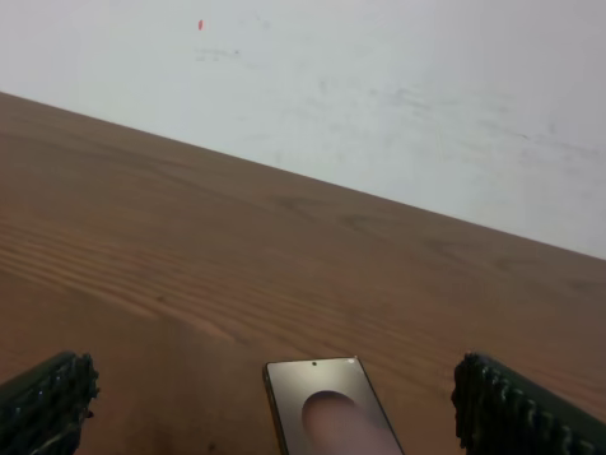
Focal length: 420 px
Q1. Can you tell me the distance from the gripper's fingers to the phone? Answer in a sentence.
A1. The gap between the jaw tips and the phone is about 20.1cm.

